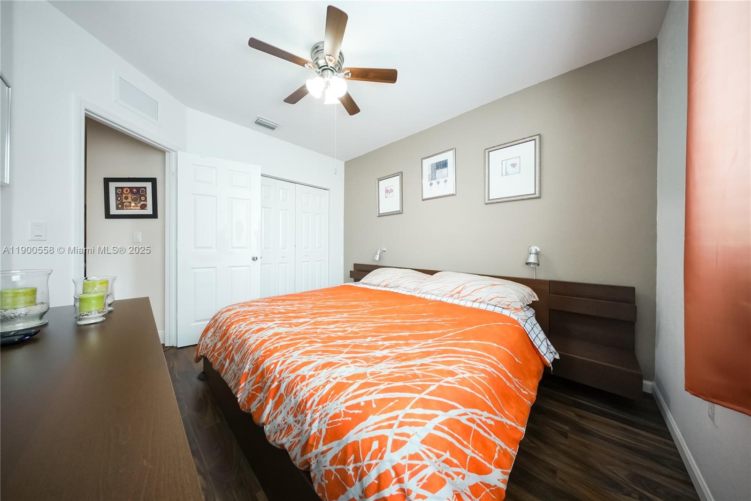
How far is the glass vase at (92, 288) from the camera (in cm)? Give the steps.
Edge pixels: (74, 293), (114, 293)
Physical size ~ 17.1 cm
Size in the image = 114 - 74 = 40 px
Focal length ~ 210 px
Depth = focal length * physical size / size in the image = 210 * 17.1 / 40 = 89.8 cm
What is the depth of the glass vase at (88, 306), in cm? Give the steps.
Edge pixels: (74, 308), (107, 308)
Physical size ~ 11.5 cm
Size in the image = 107 - 74 = 33 px
Depth = focal length * physical size / size in the image = 210 * 11.5 / 33 = 73.2 cm
